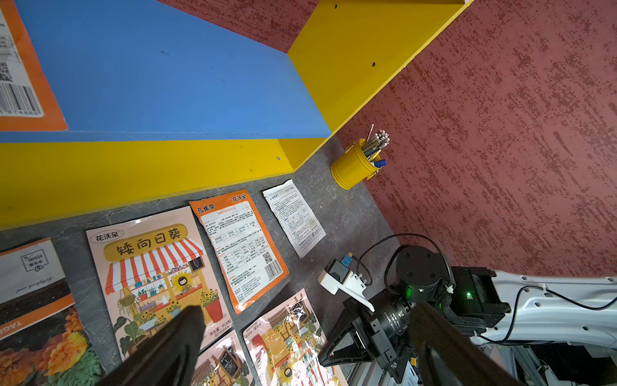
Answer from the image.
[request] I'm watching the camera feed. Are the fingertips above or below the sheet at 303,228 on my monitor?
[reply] below
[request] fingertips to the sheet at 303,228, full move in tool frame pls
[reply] left 0.006 m, down 0.186 m, forward 0.316 m
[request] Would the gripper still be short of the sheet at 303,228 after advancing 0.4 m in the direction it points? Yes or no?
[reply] no
